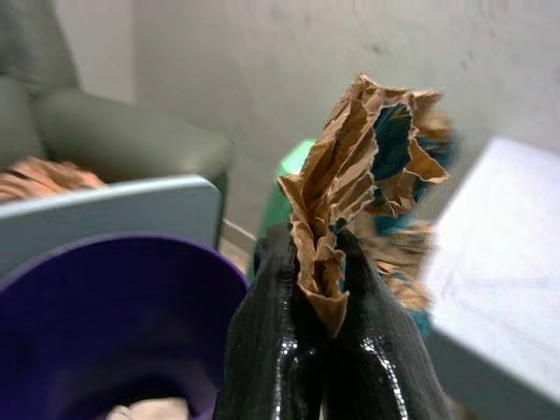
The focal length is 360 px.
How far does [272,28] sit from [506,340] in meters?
1.028

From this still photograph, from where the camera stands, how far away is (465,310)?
0.231 m

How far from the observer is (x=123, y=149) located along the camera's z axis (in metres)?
0.840

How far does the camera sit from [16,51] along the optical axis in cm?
88.0

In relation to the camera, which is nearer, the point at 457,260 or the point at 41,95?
the point at 457,260

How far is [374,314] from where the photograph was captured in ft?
0.202

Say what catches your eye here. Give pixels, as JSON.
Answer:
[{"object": "bin", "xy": [97, 332]}]

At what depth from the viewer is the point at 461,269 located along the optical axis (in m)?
0.275

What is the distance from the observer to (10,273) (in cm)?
43.6

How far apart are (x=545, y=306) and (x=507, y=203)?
219 mm

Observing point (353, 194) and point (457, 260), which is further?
point (457, 260)

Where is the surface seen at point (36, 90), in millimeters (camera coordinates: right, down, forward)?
(-649, -327, 924)

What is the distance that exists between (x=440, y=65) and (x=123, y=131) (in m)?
0.782

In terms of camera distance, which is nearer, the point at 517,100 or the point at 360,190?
the point at 360,190

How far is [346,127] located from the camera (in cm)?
8.4

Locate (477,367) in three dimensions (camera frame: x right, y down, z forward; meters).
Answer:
(0.111, 0.087, 0.202)

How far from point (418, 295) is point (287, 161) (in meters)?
0.728

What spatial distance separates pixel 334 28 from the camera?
0.923 meters
